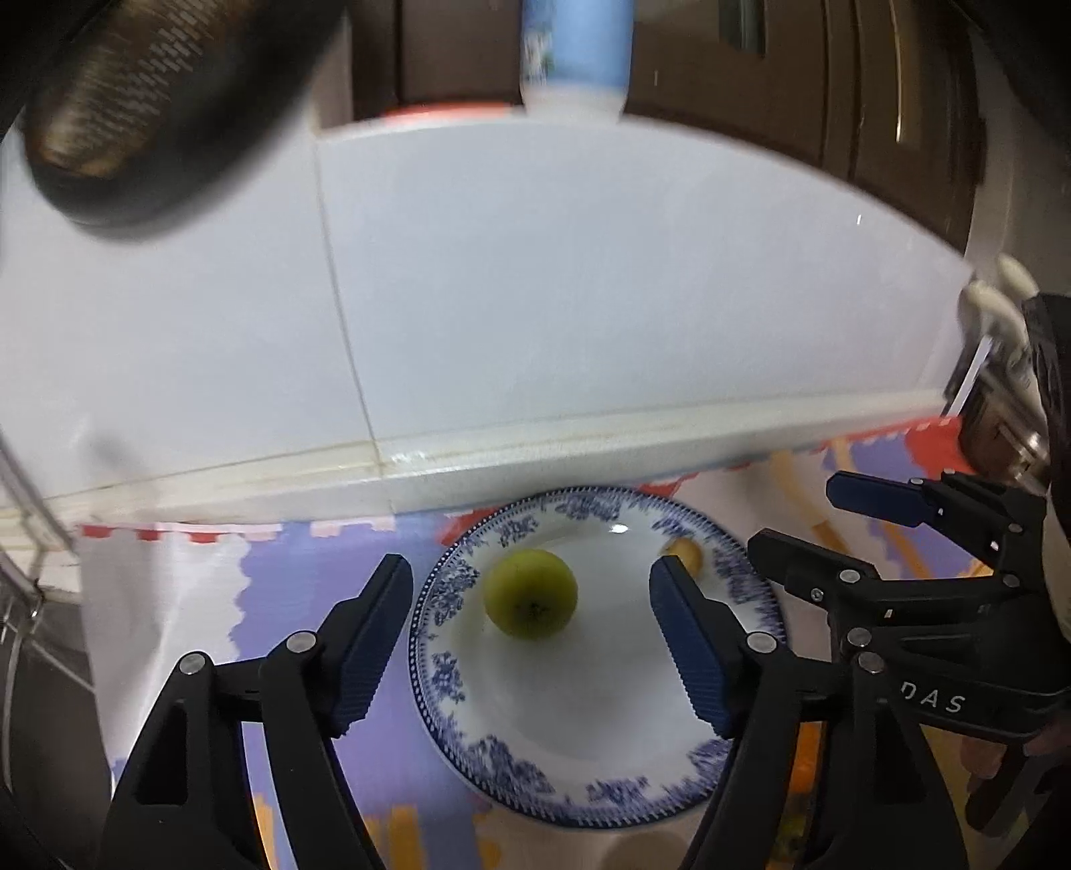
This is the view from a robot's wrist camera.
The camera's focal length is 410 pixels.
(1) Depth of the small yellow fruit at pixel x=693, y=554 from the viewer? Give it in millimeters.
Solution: 235 millimeters
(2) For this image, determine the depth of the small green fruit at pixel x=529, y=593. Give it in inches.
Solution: 7.7 inches
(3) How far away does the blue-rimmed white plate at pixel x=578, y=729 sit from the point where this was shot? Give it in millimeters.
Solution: 175 millimeters
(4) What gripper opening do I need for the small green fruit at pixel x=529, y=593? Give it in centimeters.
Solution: 4.8 centimeters
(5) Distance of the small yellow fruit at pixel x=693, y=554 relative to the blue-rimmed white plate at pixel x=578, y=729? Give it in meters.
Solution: 0.125 meters
